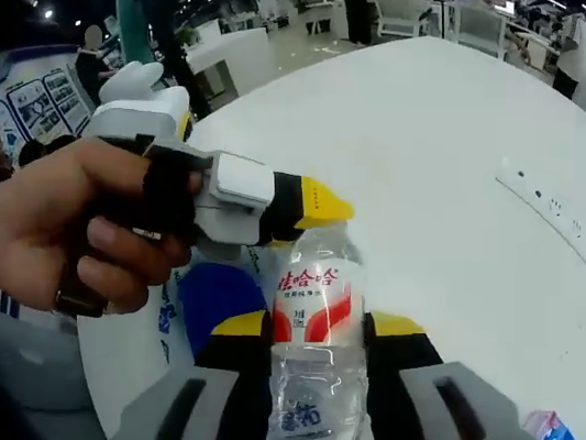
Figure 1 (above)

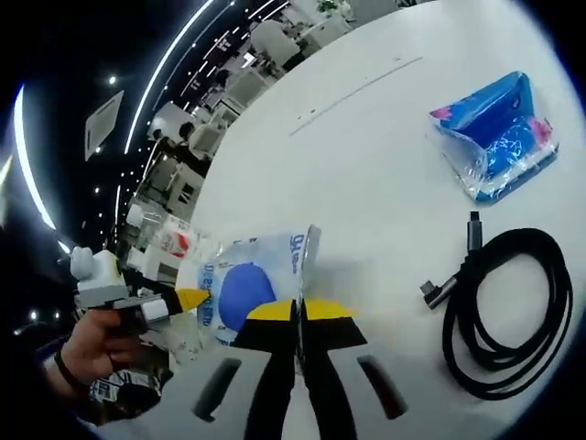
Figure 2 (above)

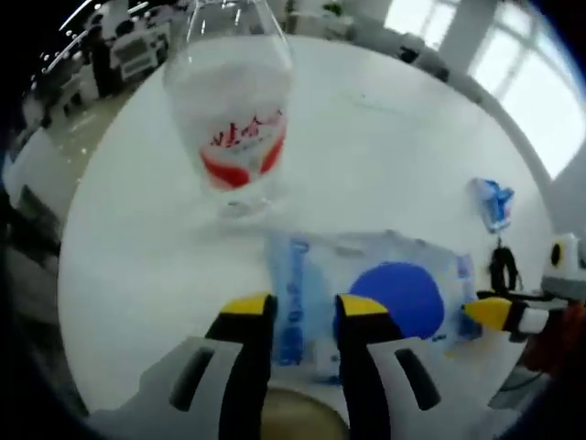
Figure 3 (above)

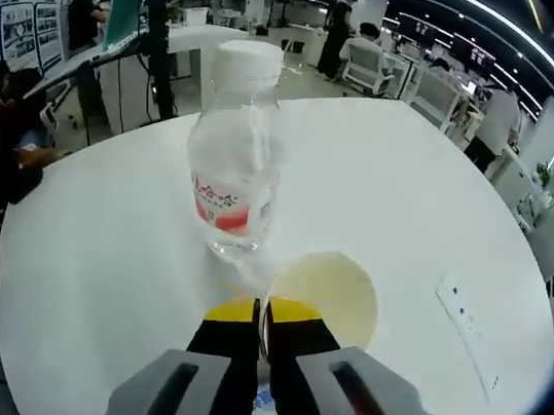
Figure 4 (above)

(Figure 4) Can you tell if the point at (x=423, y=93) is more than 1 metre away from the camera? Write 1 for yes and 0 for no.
1

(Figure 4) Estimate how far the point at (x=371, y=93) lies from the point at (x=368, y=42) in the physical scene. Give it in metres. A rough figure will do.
Looks like 0.65 metres.

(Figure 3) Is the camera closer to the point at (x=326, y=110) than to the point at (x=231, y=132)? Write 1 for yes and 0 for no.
0

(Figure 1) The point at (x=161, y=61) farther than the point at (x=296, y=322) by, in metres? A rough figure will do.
That's about 0.35 metres.

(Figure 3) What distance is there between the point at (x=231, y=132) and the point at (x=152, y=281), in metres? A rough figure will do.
Best guess: 0.14 metres.

